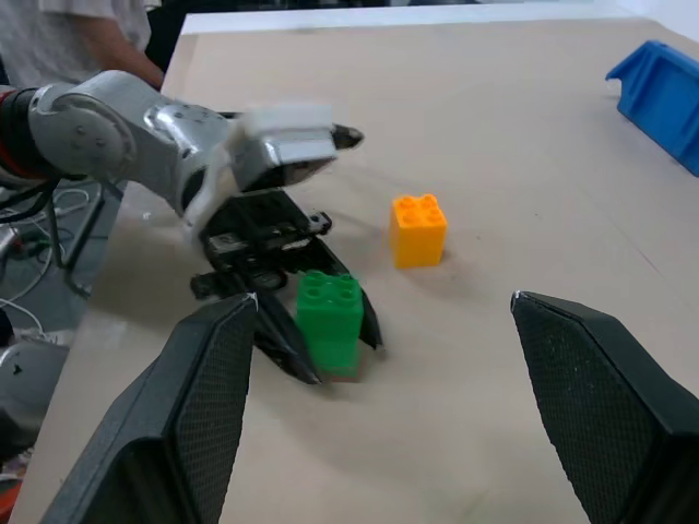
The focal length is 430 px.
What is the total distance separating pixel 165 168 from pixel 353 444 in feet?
0.59

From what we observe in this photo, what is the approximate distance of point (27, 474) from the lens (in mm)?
209

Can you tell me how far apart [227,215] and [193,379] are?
0.17m

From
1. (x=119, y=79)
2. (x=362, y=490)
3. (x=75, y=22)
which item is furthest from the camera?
(x=75, y=22)

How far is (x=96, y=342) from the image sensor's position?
0.25 m

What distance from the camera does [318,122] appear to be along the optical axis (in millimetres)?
198

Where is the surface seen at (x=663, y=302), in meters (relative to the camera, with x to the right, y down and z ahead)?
(0.196, 0.025, 0.258)

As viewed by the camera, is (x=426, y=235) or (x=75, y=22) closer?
(x=426, y=235)

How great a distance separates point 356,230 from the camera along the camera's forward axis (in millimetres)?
307

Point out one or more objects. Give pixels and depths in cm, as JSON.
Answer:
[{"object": "yellow cube", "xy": [419, 230], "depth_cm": 26.6}, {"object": "person", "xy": [67, 34], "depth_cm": 88.7}]

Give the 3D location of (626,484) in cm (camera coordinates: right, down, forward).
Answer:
(4.2, 3.3, 6.3)

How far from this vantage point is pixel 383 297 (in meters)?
0.26

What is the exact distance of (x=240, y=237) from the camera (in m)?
0.23

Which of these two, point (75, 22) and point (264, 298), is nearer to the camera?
point (264, 298)

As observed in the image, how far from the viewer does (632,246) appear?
11.60 inches

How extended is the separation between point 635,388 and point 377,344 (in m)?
0.17

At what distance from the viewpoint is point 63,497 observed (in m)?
0.05

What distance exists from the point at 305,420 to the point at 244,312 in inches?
5.23
